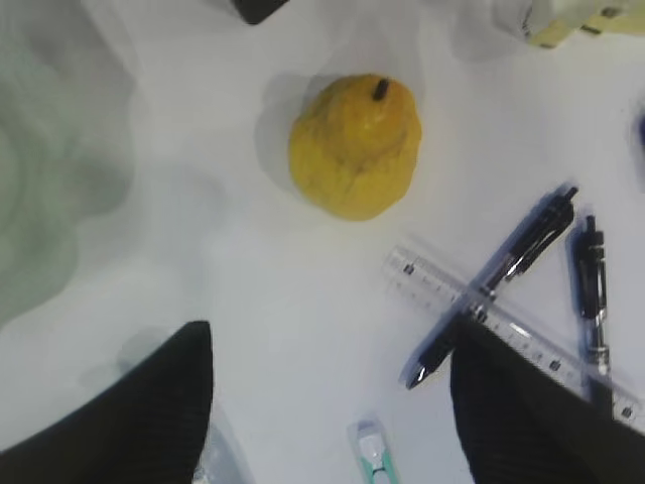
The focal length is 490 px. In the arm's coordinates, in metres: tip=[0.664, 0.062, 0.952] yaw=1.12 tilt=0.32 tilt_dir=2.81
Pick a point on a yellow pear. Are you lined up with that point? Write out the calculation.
Yellow pear: at (355, 141)
Going straight down, the gripper lands at: (339, 266)
Error right in the picture ≈ 0.007 m
Error up in the picture ≈ 0.063 m
Picture right, in the arm's axes = (cos(yaw), sin(yaw)) = (cos(1.12), sin(1.12)) = (0.436, 0.900)
Picture up, in the arm's axes = (-sin(yaw), cos(yaw)) = (-0.900, 0.436)
Move = error right × picture right + error up × picture up = 0.007 × (0.436, 0.900) + 0.063 × (-0.900, 0.436) = (-0.054, 0.034) m
New position = tip + move = (0.664, 0.062) + (-0.054, 0.034) = (0.610, 0.096) m
Distance to move = √((-0.054)² + 0.034²) = 0.064 m
Lined up (within 0.02 m)? 0.064 ≥ 0.02, so no
